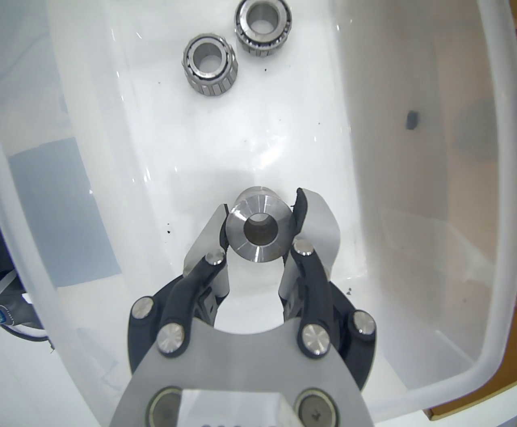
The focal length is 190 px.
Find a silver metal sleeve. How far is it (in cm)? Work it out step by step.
Position in the image: (259, 236)
Edges: (245, 258), (277, 194)
Apparent size = √((277 − 245)² + (258 − 194)²) = 72 px
Actual size ≈ 4.0 cm
Depth = focal length × actual size ÷ apparent size = 190 × 4.0 ÷ 72 = 10.6 cm
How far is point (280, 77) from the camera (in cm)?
14.0
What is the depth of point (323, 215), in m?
0.098
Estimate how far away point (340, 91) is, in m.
0.140
